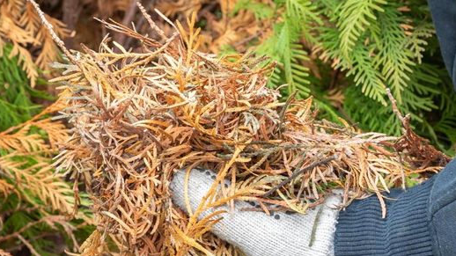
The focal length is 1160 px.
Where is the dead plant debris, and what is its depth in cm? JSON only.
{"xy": [201, 133], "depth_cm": 79.7}
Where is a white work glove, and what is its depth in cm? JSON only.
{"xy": [271, 238], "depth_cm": 80.1}
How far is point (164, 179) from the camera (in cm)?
78.9
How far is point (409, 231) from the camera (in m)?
0.797
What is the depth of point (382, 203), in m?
0.819
